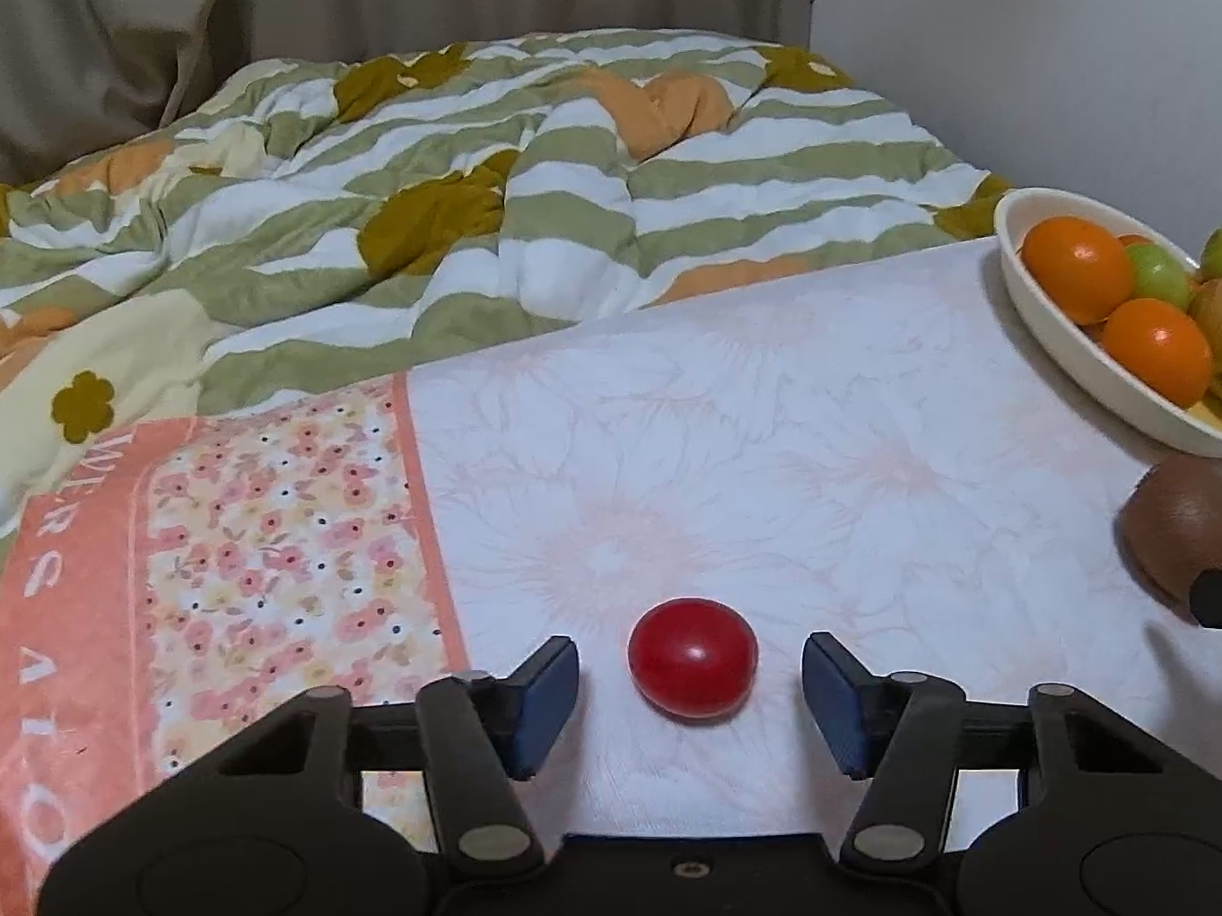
Question: the small red tomato how wide
A rough figure will do.
Answer: 3 cm

Question: Which is nearest the camera out of the small red tomato and the pale flowered cloth?
Answer: the small red tomato

Question: The kiwi is how far from the camera? A rough figure will do.
Answer: 20 cm

Question: How far from the pale flowered cloth at (784, 458) is the kiwi at (1183, 525)? A rough figure will do.
Answer: 15 cm

